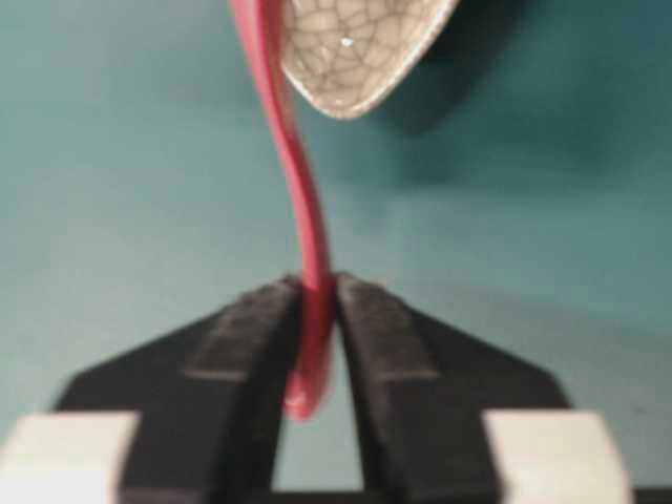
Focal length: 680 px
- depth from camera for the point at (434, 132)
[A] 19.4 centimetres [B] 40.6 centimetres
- [A] 19.4 centimetres
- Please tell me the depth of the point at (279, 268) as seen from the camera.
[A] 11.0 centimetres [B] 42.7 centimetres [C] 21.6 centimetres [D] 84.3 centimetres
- [C] 21.6 centimetres
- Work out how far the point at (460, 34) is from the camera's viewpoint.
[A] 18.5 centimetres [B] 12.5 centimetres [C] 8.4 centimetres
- [A] 18.5 centimetres
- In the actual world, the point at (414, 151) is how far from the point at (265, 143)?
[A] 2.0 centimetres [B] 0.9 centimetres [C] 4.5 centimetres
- [C] 4.5 centimetres
